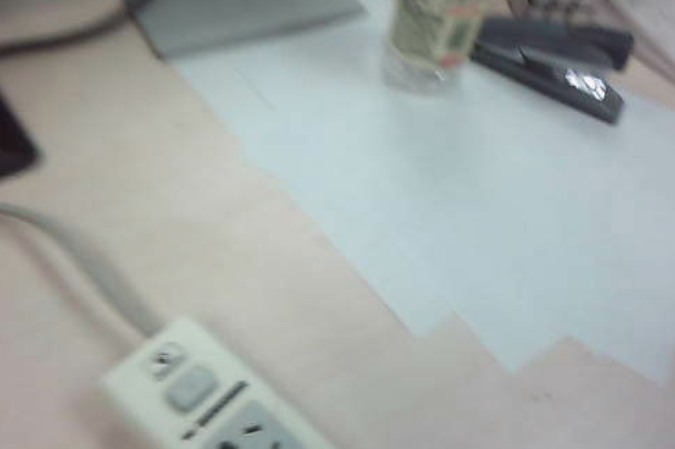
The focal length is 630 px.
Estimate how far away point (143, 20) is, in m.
0.480
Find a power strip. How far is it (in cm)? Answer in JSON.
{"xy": [208, 413], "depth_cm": 28.4}
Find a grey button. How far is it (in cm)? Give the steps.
Pixel: (195, 386)
Edge pixels: (172, 405), (210, 371)
Size in the image = √((210 − 172)² + (405 − 371)²) = 51 px
Real size ≈ 2.3 cm
Depth = focal length × real size ÷ size in the image = 630 × 2.3 ÷ 51 = 28.4 cm
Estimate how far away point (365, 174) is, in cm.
42.7
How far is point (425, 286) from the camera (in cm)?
38.1
